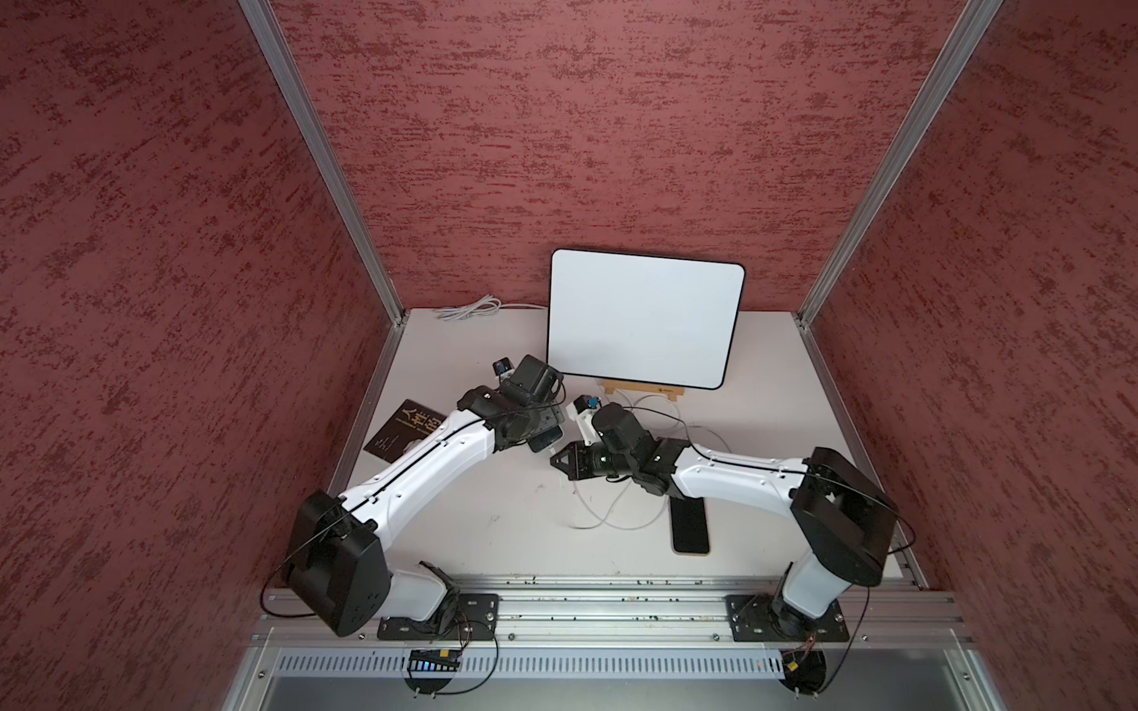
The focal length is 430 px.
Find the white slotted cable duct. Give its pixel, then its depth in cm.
(293, 663), 71.0 cm
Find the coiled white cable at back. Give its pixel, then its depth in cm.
(447, 313), 119.3 cm
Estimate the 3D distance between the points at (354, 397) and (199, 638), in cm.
53.5
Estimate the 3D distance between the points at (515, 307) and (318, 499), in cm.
86.8
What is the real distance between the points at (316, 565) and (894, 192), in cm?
121.6
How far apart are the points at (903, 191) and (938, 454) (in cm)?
54.1
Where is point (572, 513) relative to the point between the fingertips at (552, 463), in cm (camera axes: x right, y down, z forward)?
3.8, 11.6, 5.3
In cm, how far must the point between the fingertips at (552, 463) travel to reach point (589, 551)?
18.7
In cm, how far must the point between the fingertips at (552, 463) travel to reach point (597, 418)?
19.1
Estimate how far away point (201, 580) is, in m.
0.63
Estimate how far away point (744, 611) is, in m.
0.74
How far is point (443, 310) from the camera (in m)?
1.19
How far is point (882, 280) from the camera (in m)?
0.97
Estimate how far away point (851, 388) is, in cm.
107.8
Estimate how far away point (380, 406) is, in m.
1.04
